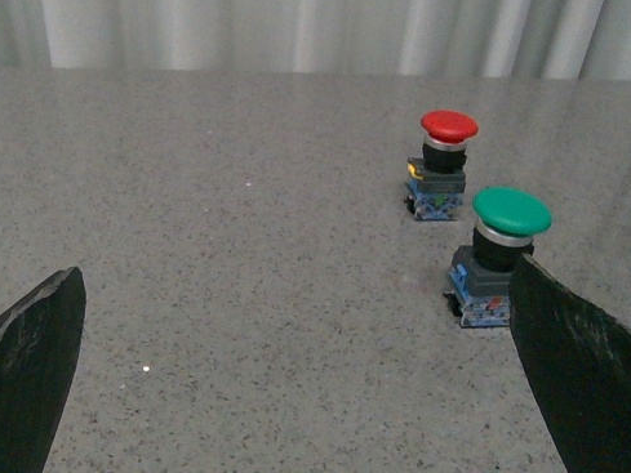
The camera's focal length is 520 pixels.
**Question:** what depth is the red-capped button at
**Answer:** approximately 357 millimetres

